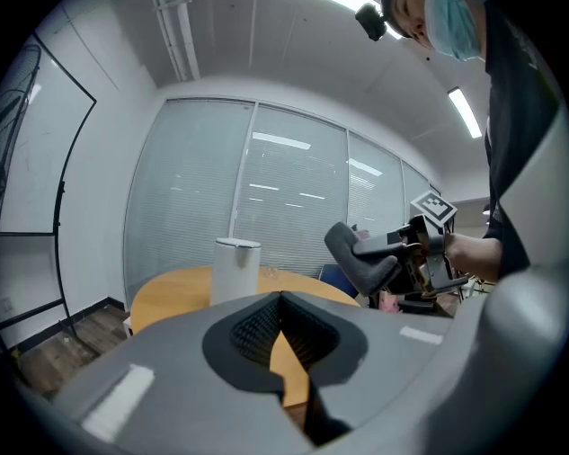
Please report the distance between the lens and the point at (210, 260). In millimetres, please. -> The point at (210, 260) sits about 1036 millimetres away.
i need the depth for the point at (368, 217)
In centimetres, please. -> That's 142.5 centimetres.
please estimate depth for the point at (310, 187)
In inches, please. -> Somewhere near 49.6 inches.
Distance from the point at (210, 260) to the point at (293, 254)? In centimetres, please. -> My estimate is 71.7 centimetres.
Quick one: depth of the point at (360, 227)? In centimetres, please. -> It's roughly 138.8 centimetres from the lens.
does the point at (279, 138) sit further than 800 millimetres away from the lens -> yes
